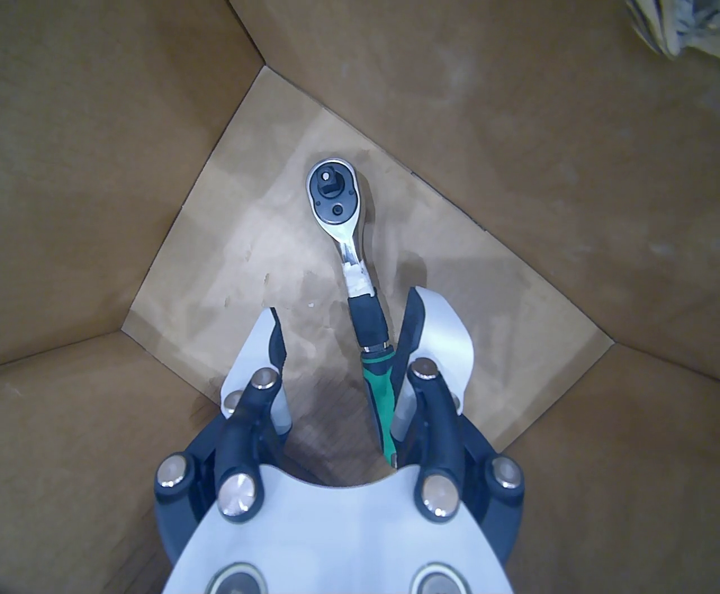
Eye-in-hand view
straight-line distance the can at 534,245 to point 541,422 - Can not found.
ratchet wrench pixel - 338,203
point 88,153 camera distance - 4.6 inches.
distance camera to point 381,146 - 6.3 inches.
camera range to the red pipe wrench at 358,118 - Red pipe wrench not visible.
